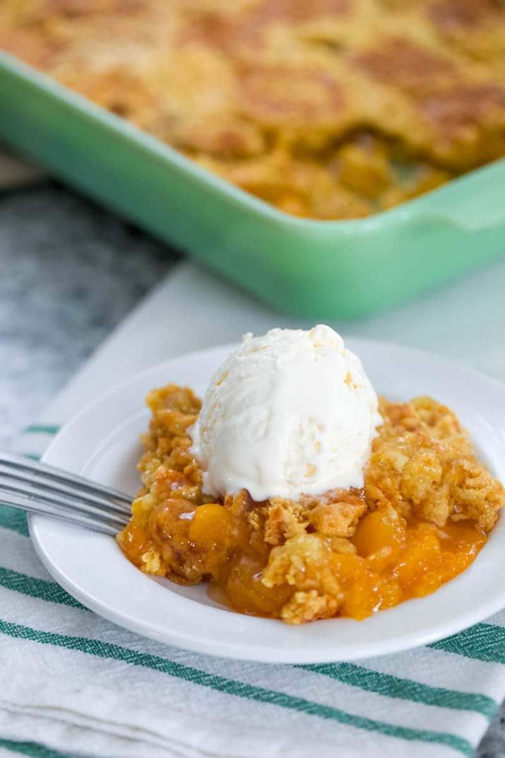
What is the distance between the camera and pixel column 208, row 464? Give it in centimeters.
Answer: 43.3 cm.
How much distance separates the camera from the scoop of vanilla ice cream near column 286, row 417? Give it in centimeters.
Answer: 42.0 cm.
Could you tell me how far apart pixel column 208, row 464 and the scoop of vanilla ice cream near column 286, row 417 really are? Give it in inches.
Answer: 1.2 in.
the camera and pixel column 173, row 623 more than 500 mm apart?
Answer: No.
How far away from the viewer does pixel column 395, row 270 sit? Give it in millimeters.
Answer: 533 mm.
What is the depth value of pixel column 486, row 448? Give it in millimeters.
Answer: 451 mm.
